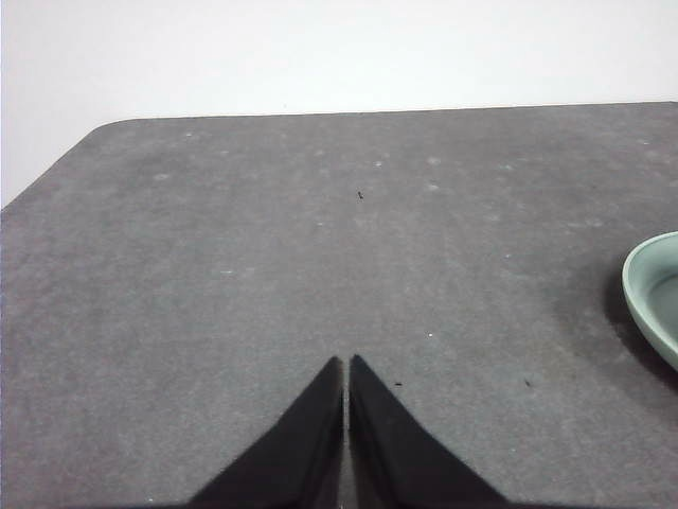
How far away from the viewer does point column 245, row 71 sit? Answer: 66 centimeters
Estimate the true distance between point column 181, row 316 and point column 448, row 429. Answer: 19 centimeters
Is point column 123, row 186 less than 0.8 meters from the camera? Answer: Yes
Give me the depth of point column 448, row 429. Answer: 25 centimeters
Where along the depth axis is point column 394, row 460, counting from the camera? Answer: 8 centimeters
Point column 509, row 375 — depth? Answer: 28 centimeters
